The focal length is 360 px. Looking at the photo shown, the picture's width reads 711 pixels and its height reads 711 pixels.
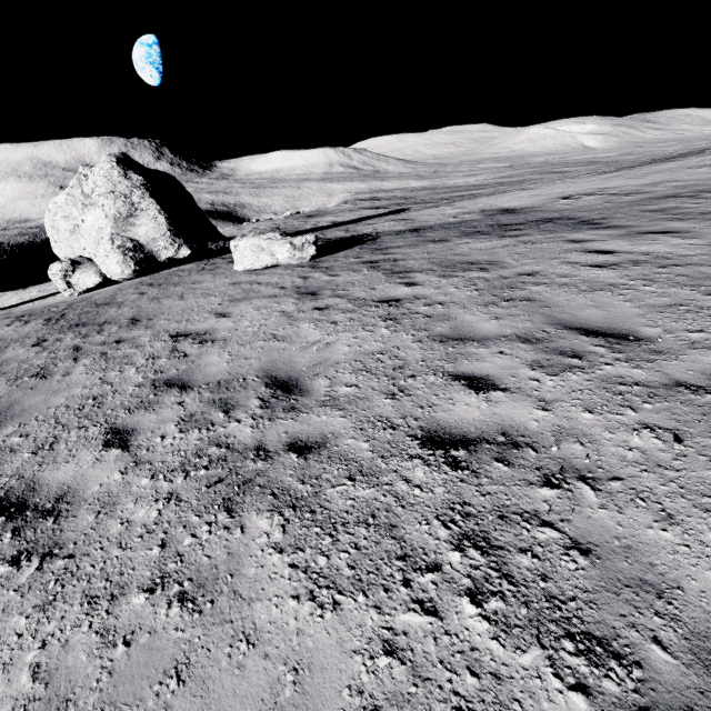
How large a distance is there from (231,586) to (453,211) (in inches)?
789

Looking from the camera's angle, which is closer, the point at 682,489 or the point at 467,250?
the point at 682,489

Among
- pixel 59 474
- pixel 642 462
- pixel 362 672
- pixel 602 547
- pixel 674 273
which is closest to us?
pixel 362 672

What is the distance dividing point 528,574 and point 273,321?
5.77 m

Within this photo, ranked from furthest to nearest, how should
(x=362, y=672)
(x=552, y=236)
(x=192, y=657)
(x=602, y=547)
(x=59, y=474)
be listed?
(x=552, y=236), (x=59, y=474), (x=602, y=547), (x=192, y=657), (x=362, y=672)

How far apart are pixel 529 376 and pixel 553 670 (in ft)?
8.95

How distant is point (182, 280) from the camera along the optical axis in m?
13.0

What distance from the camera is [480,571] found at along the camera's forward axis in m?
2.16

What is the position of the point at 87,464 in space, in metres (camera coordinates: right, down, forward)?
(-2.79, 1.14, 3.70)

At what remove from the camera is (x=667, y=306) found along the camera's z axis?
4.88m

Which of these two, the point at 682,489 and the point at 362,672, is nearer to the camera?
the point at 362,672

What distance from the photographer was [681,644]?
67.8 inches

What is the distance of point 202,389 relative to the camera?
4824 mm

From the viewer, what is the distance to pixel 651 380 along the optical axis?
11.6 feet

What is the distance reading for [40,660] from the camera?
6.85ft

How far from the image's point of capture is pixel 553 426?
3.17m

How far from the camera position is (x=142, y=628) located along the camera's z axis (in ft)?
7.09

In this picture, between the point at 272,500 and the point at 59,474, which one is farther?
the point at 59,474

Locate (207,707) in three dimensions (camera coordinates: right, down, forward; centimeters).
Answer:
(-74, 176, 178)

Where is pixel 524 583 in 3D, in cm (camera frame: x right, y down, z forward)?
(98, 133, 206)

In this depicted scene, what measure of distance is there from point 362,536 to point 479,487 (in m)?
0.96

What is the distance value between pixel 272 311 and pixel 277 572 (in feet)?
18.8

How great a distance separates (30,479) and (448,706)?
4.26 m
